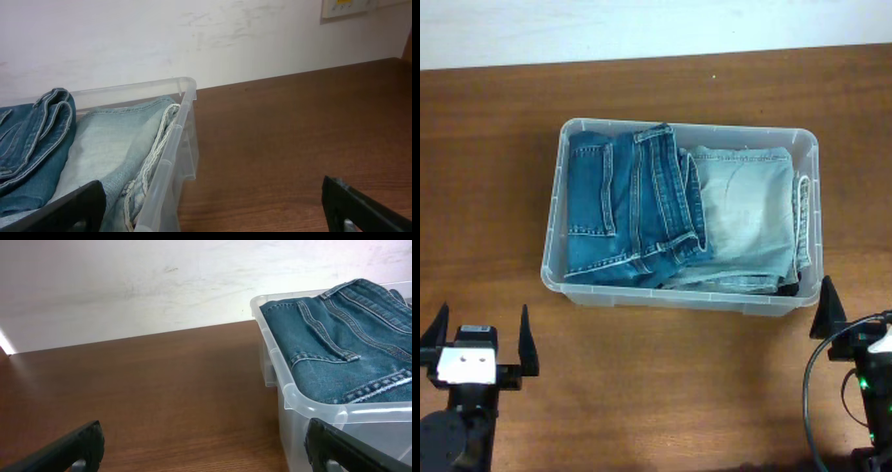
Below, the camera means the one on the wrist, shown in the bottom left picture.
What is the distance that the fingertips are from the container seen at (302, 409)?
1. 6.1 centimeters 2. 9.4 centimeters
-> 2
